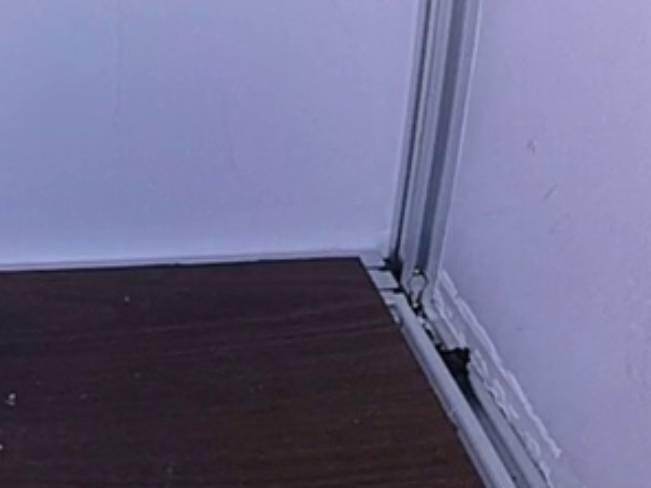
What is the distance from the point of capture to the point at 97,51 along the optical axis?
1.429 ft

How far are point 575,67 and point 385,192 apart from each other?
19.8 cm

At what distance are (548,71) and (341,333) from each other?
0.188 m

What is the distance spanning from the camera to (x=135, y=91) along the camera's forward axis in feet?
1.488

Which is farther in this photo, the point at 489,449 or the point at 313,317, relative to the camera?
the point at 313,317

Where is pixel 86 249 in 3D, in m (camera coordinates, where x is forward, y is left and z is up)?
(0.496, 0.164, -0.004)

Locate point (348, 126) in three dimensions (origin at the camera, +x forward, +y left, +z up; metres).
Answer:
(0.504, -0.016, 0.080)

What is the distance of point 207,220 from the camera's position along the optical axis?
509 mm

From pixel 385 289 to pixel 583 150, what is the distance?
0.193m

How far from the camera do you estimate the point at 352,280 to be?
48.5cm

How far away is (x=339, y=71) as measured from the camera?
483 mm

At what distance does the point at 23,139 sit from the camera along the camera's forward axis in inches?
17.59

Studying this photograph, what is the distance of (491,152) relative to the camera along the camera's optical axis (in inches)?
18.08

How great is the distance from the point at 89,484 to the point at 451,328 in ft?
0.870

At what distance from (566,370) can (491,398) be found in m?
0.052

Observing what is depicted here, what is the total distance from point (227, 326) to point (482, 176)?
0.187 meters

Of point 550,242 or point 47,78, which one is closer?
point 550,242

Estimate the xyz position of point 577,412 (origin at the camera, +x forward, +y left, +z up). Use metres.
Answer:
(0.366, -0.131, -0.086)

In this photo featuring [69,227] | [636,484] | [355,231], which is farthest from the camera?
[355,231]

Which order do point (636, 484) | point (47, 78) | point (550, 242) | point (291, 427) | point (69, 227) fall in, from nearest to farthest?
1. point (636, 484)
2. point (291, 427)
3. point (550, 242)
4. point (47, 78)
5. point (69, 227)

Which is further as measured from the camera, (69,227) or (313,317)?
(69,227)

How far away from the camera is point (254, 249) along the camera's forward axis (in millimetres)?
527

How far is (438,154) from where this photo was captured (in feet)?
1.664
